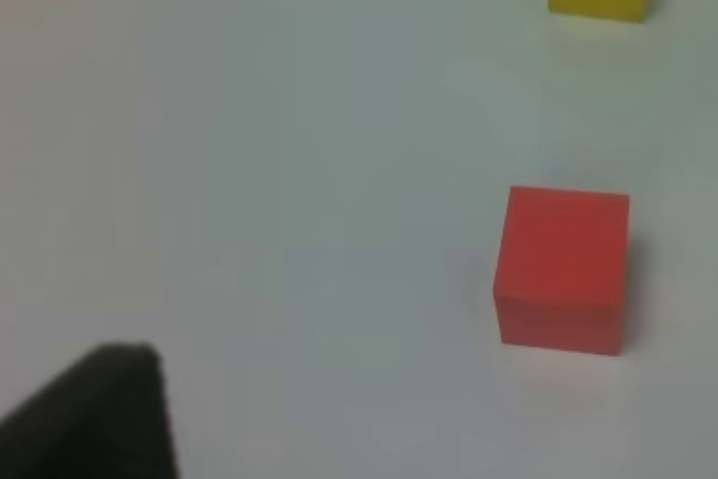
Suppose the red cube seen at (563,255) gets flicked horizontally so it crosses the whole picture before leaving. Does it go left or right?

left

After a pan to centre the red cube seen at (563,255) that stops halfway, on which side of centre does the red cube seen at (563,255) remain, right or left?

right

